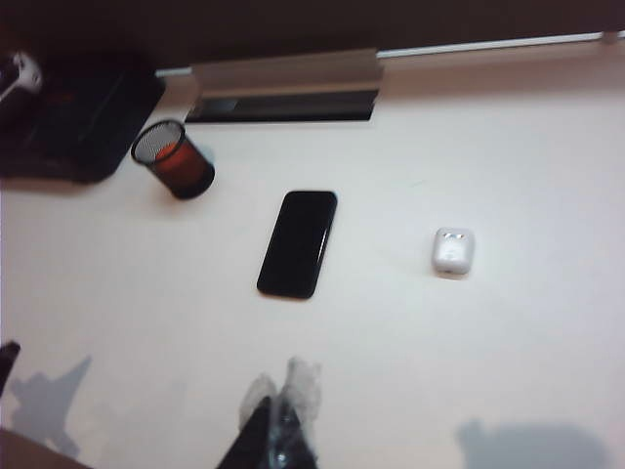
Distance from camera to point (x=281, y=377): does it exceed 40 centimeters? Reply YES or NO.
YES

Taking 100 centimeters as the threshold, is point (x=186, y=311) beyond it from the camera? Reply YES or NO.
NO

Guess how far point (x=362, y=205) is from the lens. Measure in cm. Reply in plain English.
It's 60.8 centimeters away.

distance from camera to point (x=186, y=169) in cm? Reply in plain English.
Close to 68.6 centimeters.

